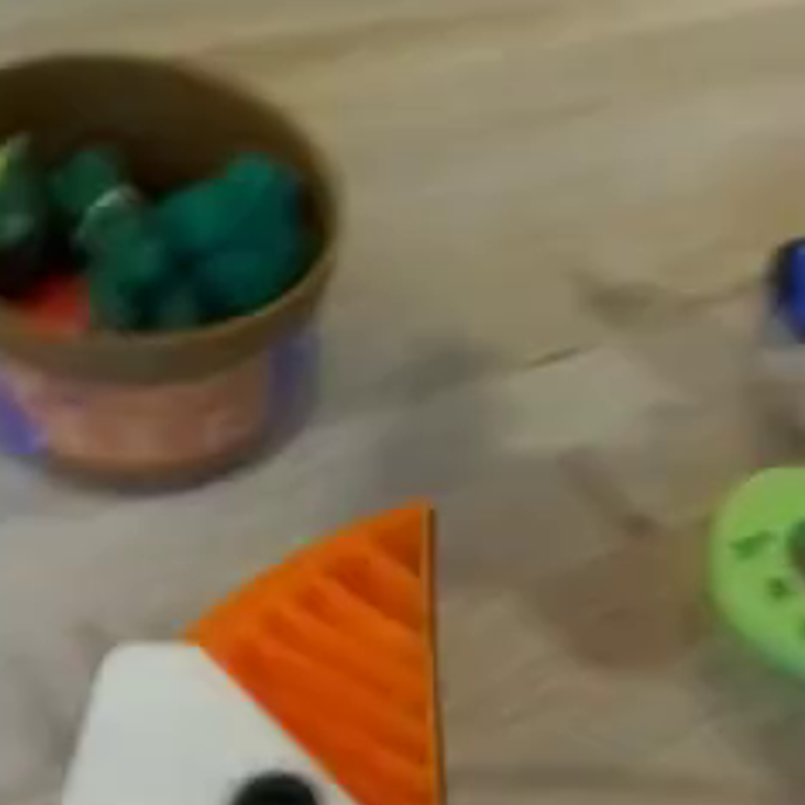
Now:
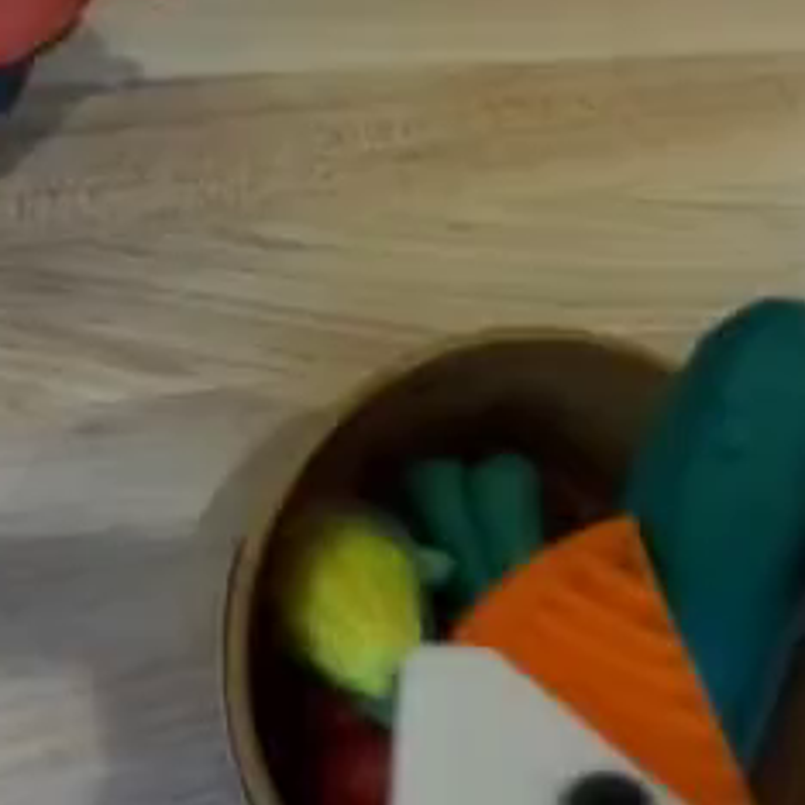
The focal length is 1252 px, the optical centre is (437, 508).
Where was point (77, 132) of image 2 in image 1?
out of view
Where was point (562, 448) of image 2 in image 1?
[142, 161]
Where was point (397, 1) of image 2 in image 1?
[42, 37]
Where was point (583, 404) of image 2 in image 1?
[132, 111]
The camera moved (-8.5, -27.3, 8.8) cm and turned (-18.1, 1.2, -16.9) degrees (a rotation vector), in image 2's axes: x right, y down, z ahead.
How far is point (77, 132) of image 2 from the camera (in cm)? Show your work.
In image 1: out of view, so can't triangulate
Estimated depth: about 34.3 cm
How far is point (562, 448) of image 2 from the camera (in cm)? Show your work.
In image 1: (142, 161)
Lens distortion: small
Corrected for the turn = (142, 161) rotated by (18.1, -1.2, 16.9) degrees = (261, -415)
Parallax in y = -415 - 448 = -863 px
Pixels from centre = -415 - 508 = -923 px
Depth = (focal length * move down - pixels from centre * move ahead) / parallax = (1252 * (-27.3) - (-923) * 8.8) / (-863) = (-34179.6 - (-8122.4)) / (-863) = -26057.2 / (-863) = 30.2 cm
